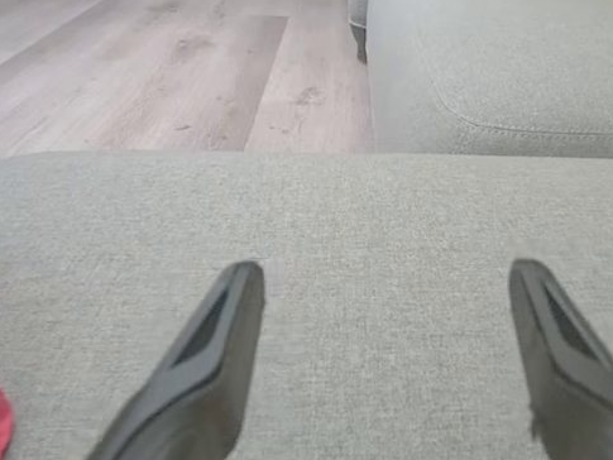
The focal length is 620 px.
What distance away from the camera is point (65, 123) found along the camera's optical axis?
1.423 m

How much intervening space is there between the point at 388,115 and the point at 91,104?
0.939m

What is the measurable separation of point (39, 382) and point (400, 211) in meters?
0.189

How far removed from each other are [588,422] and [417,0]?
98.7 centimetres

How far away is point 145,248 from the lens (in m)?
0.313

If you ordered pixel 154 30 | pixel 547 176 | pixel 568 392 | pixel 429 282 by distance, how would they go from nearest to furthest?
pixel 568 392 < pixel 429 282 < pixel 547 176 < pixel 154 30

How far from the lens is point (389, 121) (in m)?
0.831

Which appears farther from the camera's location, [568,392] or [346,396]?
[346,396]

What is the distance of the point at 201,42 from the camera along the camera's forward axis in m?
1.985

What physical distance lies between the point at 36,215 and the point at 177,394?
1.009ft

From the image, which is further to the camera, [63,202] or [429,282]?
[63,202]

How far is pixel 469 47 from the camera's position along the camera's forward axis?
709 mm

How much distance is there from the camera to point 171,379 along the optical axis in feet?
0.265

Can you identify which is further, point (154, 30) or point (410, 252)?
point (154, 30)

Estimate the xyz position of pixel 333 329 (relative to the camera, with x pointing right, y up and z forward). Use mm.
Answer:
(11, -40, 251)

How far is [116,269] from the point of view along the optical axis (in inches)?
11.75

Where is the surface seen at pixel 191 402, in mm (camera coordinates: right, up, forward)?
(-14, -21, 78)

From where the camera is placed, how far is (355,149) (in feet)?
4.281

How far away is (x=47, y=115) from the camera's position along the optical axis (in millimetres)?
1461

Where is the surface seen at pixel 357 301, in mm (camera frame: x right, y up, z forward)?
(22, -31, 265)

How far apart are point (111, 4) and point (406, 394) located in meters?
2.491

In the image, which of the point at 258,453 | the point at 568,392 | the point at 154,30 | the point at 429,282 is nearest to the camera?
the point at 568,392

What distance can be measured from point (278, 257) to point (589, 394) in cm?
23.1
